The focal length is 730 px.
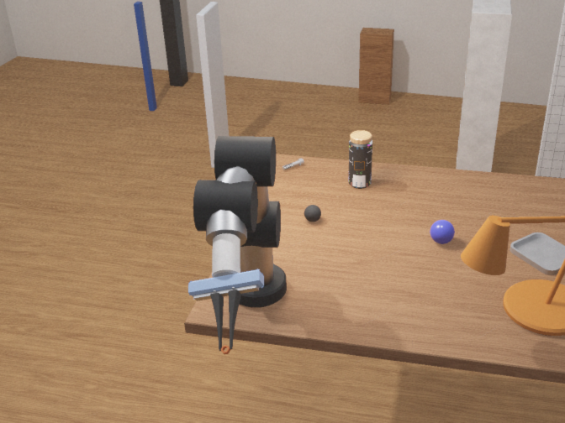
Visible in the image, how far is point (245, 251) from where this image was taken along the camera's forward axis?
1.483 m

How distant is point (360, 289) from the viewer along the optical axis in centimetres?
156.6

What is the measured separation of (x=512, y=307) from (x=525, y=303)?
32 mm

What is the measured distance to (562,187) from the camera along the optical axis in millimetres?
1896

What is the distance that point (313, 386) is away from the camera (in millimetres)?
2473

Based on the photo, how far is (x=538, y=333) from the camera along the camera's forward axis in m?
1.422

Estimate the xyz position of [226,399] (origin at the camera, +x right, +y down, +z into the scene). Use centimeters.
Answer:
(-18.7, 63.1, 243.9)

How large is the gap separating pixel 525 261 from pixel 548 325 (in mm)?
238

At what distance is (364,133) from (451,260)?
430 millimetres

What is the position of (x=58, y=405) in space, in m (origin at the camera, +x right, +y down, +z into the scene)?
(-0.745, 0.648, 2.451)

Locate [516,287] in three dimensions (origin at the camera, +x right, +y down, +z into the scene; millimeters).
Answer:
(496, 161, 1521)

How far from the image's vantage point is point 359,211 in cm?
183.4

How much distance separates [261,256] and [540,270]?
2.048 feet

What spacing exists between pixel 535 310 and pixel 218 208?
68.1cm

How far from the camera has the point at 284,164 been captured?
205.9 centimetres

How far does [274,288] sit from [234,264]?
284 millimetres

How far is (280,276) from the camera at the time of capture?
155.8 cm

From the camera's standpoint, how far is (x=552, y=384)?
7.976 feet
